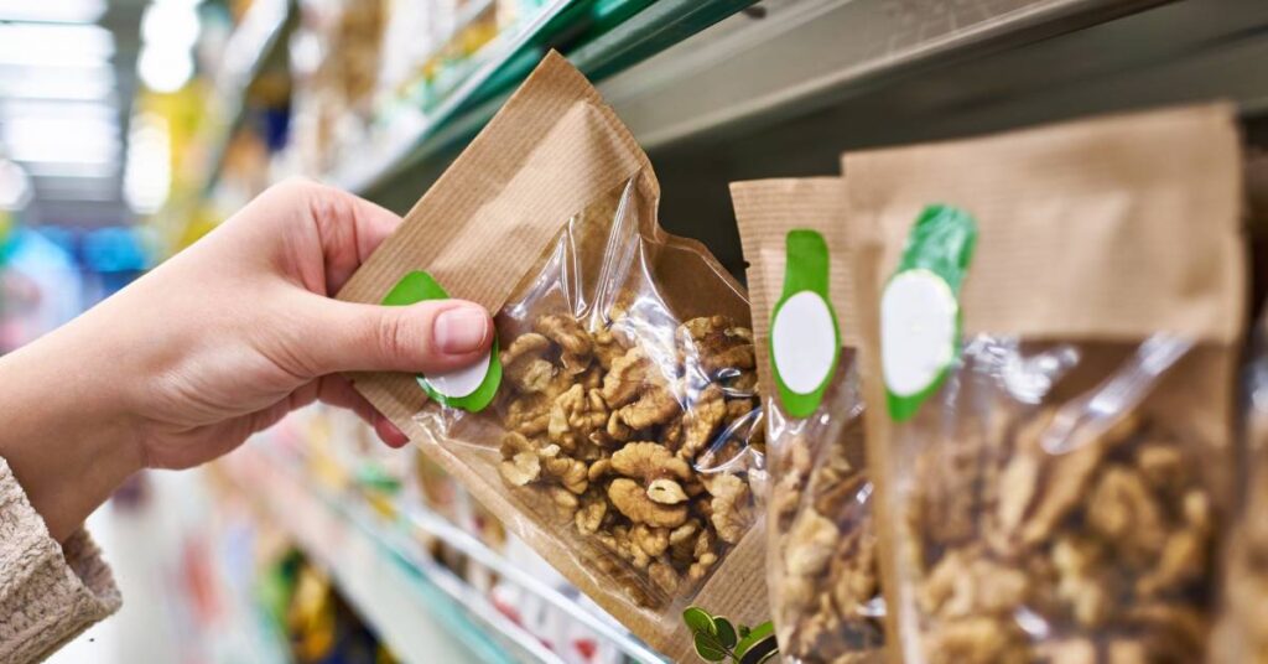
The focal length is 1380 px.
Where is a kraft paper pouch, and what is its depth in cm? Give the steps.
Pixel: (587, 363)
Edge pixels: (490, 124), (689, 653)
Size in pixels = √((689 − 490)² + (653 − 124)²) = 565 px
Real size ≈ 21.2 cm
Depth = focal length × real size ÷ size in pixels = 1380 × 21.2 ÷ 565 = 51.8 cm
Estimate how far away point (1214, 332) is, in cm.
32.6
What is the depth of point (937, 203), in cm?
36.6
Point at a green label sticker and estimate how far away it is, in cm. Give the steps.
Pixel: (923, 307)
Edge pixels: (900, 419), (949, 206)
Size in pixels = √((949 − 900)² + (419 − 206)²) = 219 px
Real size ≈ 5.9 cm
Depth = focal length × real size ÷ size in pixels = 1380 × 5.9 ÷ 219 = 37.2 cm
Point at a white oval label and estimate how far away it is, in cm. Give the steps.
Pixel: (915, 330)
Edge pixels: (908, 395), (923, 269)
Size in pixels = √((923 − 908)² + (395 − 269)²) = 127 px
Real size ≈ 3.4 cm
Depth = focal length × real size ÷ size in pixels = 1380 × 3.4 ÷ 127 = 36.9 cm
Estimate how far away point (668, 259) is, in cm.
53.1
